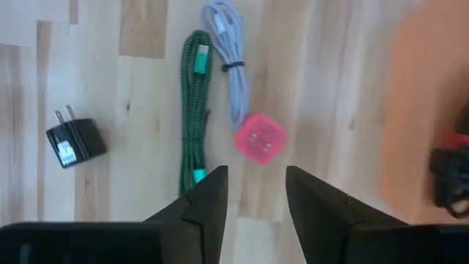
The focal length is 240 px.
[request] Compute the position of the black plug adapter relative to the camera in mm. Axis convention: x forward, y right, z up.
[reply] (213, -143, -7)
